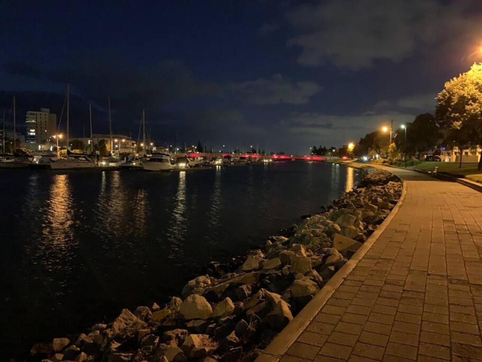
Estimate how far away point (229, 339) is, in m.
5.074
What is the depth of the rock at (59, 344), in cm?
674.6
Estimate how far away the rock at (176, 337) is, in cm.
566.8
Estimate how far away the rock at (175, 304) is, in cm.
750.4
